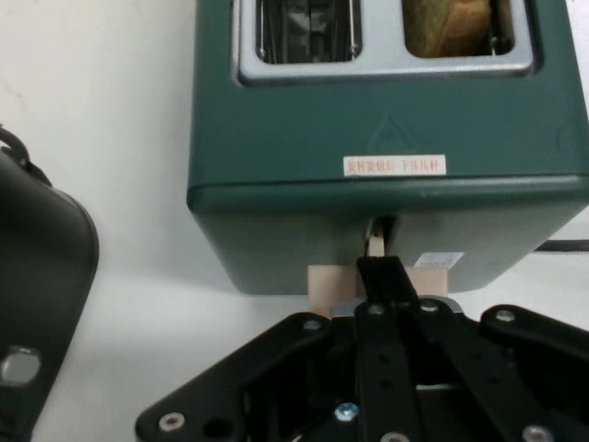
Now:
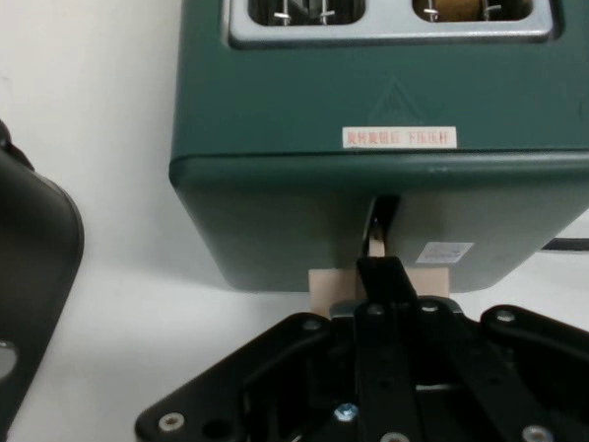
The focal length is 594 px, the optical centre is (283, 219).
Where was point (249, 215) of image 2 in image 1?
[259, 234]
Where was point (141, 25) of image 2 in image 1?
[147, 40]
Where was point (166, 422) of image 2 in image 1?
on the gripper
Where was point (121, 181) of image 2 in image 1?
[132, 191]
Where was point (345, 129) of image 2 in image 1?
[345, 158]
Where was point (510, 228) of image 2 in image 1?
[498, 240]
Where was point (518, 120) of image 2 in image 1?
[501, 148]
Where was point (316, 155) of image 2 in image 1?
[320, 182]
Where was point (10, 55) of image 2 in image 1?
[22, 72]
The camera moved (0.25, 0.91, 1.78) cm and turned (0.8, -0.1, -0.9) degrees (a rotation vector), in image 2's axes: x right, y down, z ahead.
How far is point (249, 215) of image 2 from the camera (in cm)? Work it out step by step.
Match in image 1: (259, 234)
Lens distortion: small
Corrected for the turn = (259, 234) rotated by (-0.8, 0.1, 0.9) degrees = (260, 242)
Parallax in y = 242 − 215 = 27 px
Pixels from centre = 242 − 219 = 23 px
Depth = (focal length × move down − pixels from centre × move ahead) ÷ parallax = (594 × 0.91 − 23 × 1.78) ÷ 27 = (540.54 − 40.94) ÷ 27 = 499.6 ÷ 27 = 18.5 cm
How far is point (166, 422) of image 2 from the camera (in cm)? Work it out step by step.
Match in image 1: it moves with the camera, so can't triangulate
Estimated depth ≈ 11.1 cm
